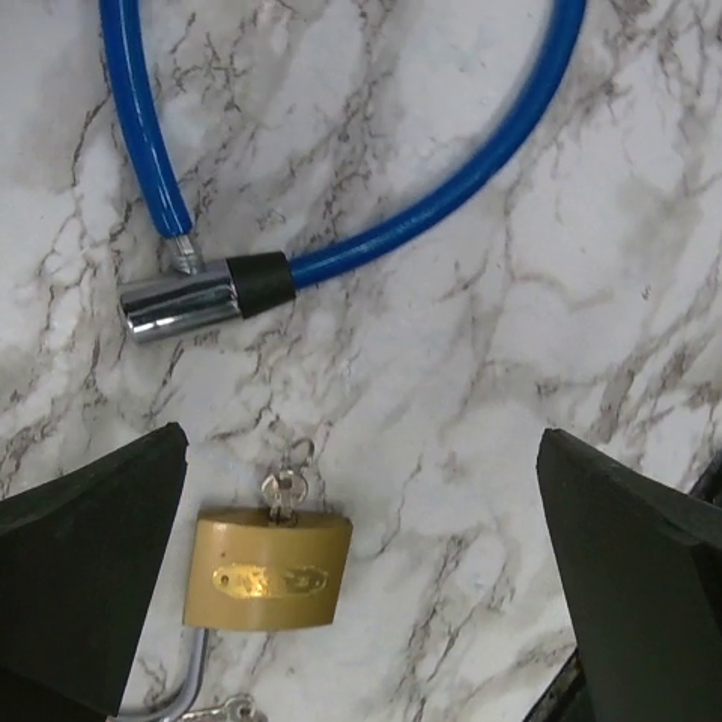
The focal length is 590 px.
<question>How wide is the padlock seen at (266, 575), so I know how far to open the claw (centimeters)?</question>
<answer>About 6.5 centimeters, judging by the image.</answer>
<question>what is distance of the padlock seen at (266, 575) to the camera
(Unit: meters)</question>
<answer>About 0.248 meters.</answer>
